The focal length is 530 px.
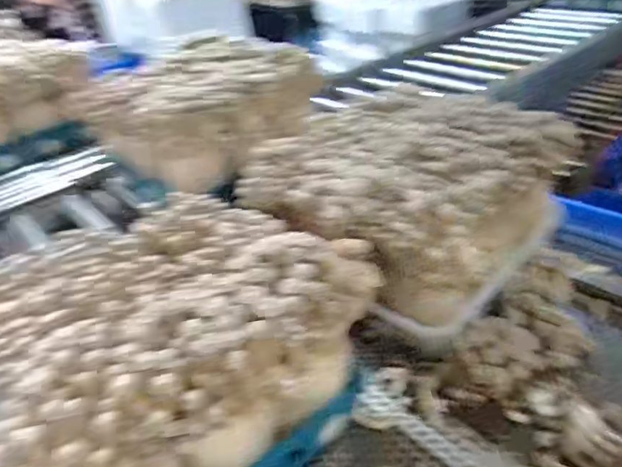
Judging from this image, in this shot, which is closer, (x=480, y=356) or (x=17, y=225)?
(x=480, y=356)

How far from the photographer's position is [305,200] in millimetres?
929

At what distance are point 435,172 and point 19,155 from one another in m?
1.53

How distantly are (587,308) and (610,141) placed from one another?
73.25 inches

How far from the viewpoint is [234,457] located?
65.7 centimetres

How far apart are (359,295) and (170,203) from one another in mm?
390

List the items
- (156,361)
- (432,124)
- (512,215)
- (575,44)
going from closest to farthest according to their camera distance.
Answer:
(156,361), (512,215), (432,124), (575,44)

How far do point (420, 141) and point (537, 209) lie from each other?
0.815 ft

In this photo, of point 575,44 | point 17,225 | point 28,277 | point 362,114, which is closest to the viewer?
point 28,277

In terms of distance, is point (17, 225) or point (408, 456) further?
point (17, 225)

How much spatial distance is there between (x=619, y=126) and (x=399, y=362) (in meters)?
2.14

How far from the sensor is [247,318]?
2.014 ft

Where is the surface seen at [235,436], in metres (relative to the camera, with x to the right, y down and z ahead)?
(-0.092, 0.248, 0.655)

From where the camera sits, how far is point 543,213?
1.01 metres

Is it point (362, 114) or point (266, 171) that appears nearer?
point (266, 171)

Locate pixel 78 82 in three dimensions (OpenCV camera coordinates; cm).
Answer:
(-76.1, -49.5, 174.8)

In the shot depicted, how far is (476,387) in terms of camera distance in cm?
79.2

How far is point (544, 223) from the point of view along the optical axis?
1025 millimetres

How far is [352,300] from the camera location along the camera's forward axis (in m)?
0.69

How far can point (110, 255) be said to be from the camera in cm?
78.6

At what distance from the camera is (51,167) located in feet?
5.87

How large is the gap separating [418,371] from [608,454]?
282mm

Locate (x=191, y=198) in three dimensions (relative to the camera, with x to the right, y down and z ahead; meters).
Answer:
(-0.205, -0.060, 0.918)
